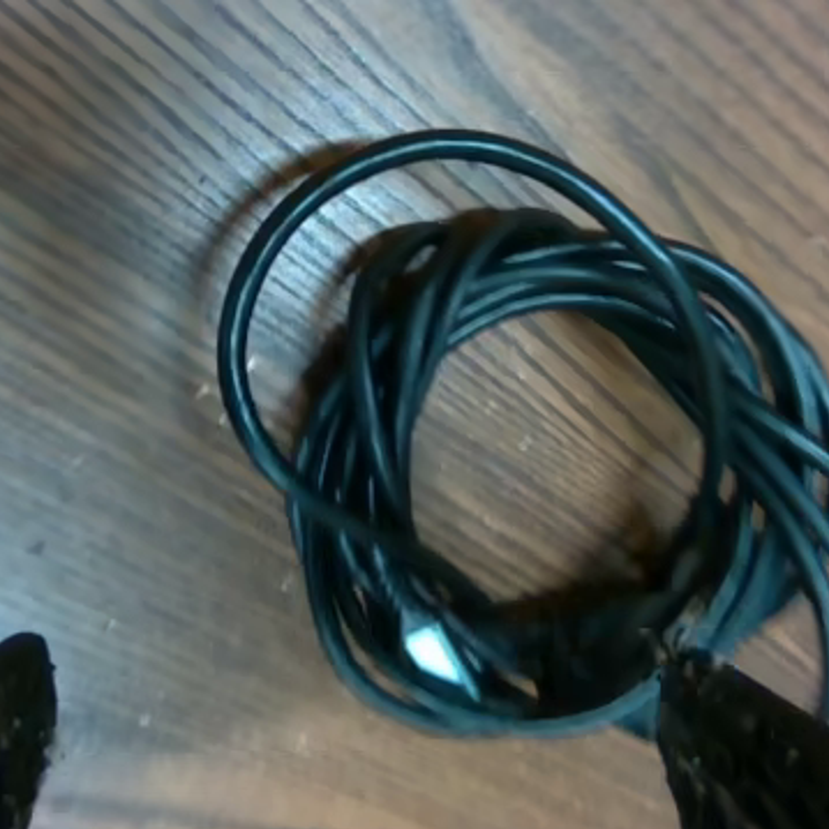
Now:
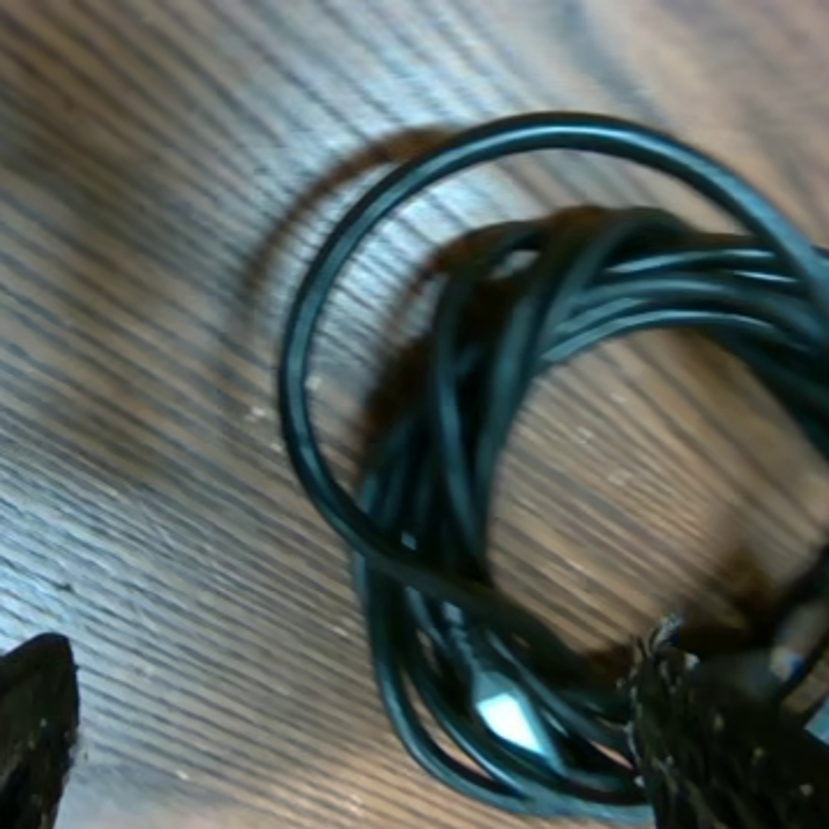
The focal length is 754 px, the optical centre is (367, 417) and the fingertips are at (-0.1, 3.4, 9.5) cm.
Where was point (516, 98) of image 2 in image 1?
[419, 117]
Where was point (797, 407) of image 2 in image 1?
[664, 375]
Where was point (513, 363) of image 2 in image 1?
[420, 342]
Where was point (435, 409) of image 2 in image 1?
[358, 384]
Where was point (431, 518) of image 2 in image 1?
[358, 478]
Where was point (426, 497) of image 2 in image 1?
[352, 461]
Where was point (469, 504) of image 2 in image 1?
[388, 462]
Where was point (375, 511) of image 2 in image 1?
[310, 474]
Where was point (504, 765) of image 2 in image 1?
[427, 694]
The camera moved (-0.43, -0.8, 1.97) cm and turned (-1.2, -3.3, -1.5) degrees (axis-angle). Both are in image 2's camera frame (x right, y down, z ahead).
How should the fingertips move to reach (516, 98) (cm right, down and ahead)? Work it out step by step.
In image 1: (419, 117)
Lens distortion: small
With the camera's turn undone = (419, 117) rotated by (1.2, 3.3, 1.5) degrees = (472, 99)
Shift in x = 472 - 516 = -44 px
Pixels from centre = 472 - 367 = 105 px
Depth = (focal length * move right - pixels from centre * move ahead) / shift = (754 * (-0.43) - 105 * 1.97) / (-44) = (-324.22 - 206.85) / (-44) = -531.07 / (-44) = 12.1 cm
Right of the camera = (x - centre x) * depth / focal length = (516 - 367) * 12.1 / 754 = 2.4 cm
Down from the camera = (y - centre y) * depth / focal length = (98 - 417) * 12.1 / 754 = -5.1 cm
From the fingertips = (right, down, depth) - fingertips = (2.4, -5.1, 12.1) - (-0.1, 3.4, 9.5) = (2.5, -8.5, 2.6) cm
Is that point where the fingertips would close? no
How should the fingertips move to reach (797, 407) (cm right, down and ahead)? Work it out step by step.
In image 1: (664, 375)
Lens distortion: small
With the camera's turn undone = (664, 375) rotated by (1.2, 3.3, 1.5) degrees = (717, 366)
Shift in x = 717 - 797 = -80 px
Pixels from centre = 717 - 367 = 350 px
Depth = (focal length * move right - pixels from centre * move ahead) / shift = (754 * (-0.43) - 350 * 1.97) / (-80) = (-324.22 - 689.5) / (-80) = -1013.72 / (-80) = 12.7 cm
Right of the camera = (x - centre x) * depth / focal length = (797 - 367) * 12.7 / 754 = 7.2 cm
Down from the camera = (y - centre y) * depth / focal length = (407 - 417) * 12.7 / 754 = -0.2 cm
From the fingertips = (right, down, depth) - fingertips = (7.2, -0.2, 12.7) - (-0.1, 3.4, 9.5) = (7.3, -3.6, 3.2) cm
Is that point where the fingertips would close? no
